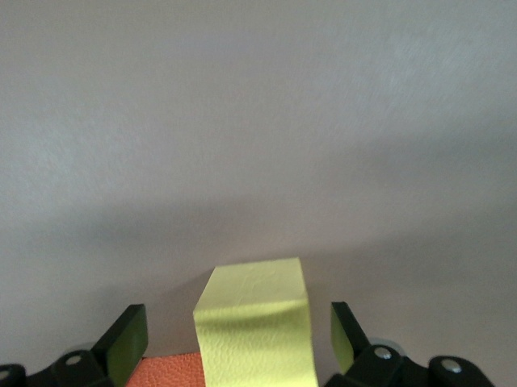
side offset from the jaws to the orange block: Left: 5 centimeters
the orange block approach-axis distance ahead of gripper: 5 centimeters
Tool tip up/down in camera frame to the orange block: Down
